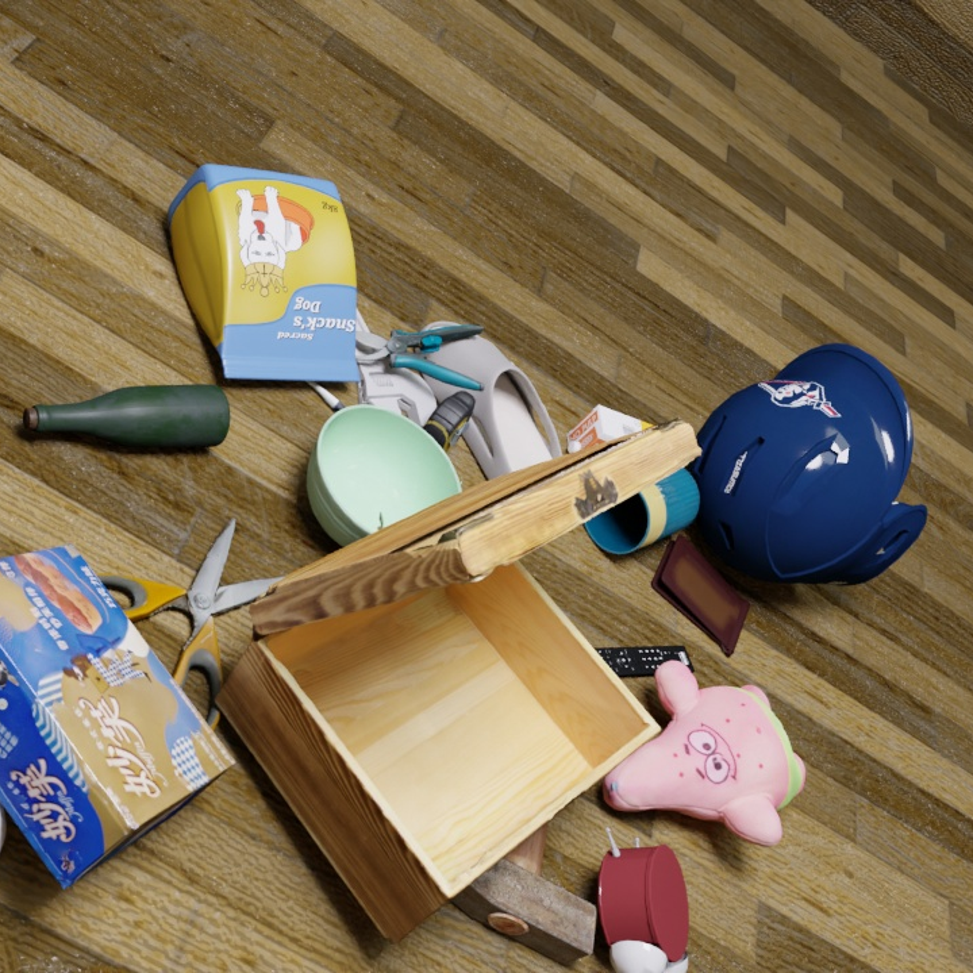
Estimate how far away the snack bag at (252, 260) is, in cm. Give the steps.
Opposite edges: (263, 170), (263, 380)
Physical size ~ 20.4 cm
Apparent size = 380 - 170 = 210 px
Focal length ~ 1240 px
Depth = focal length * physical size / apparent size = 1240 * 20.4 / 210 = 120.5 cm
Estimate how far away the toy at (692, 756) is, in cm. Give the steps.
Opposite edges: (602, 781), (782, 838)
Physical size ~ 17.5 cm
Apparent size = sqrt((782 - 602)**2 + (838 - 781)**2) = 189 px
Depth = focal length * physical size / apparent size = 1240 * 17.5 / 189 = 114.8 cm
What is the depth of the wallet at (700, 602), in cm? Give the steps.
Opposite edges: (662, 555), (742, 628)
Physical size ~ 11.7 cm
Apparent size = sqrt((742 - 662)**2 + (628 - 555)**2) = 108 px
Depth = focal length * physical size / apparent size = 1240 * 11.7 / 108 = 134.3 cm
